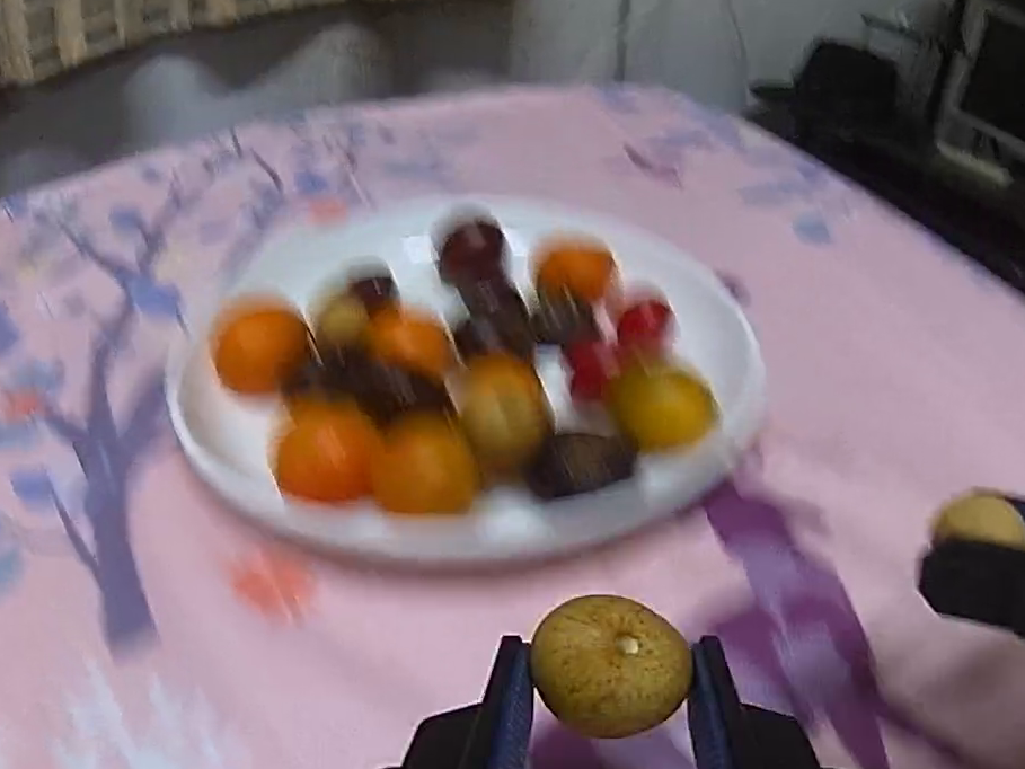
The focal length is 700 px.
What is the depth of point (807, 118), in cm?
109.4
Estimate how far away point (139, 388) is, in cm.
27.5
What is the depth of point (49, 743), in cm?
15.9
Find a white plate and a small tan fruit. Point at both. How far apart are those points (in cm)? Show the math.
White plate: at (224, 431), depth ~ 24.5 cm
Small tan fruit: at (613, 670), depth ~ 10.8 cm
Offset in the image plane ~ 16.1 cm
Depth offset = 24.5 - 10.8 = 13.7 cm
Straight-line distance = sqrt(offset in the image plane**2 + depth offset**2) = sqrt(16.1**2 + 13.7**2) = 21.1 cm
